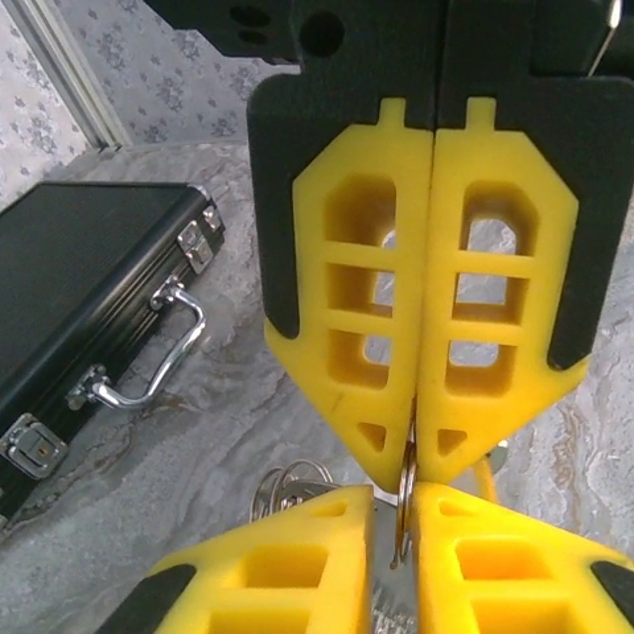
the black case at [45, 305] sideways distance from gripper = 241 millimetres to the left.
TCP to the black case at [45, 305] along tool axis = 258 millimetres.
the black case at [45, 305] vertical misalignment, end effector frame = 76 millimetres down.
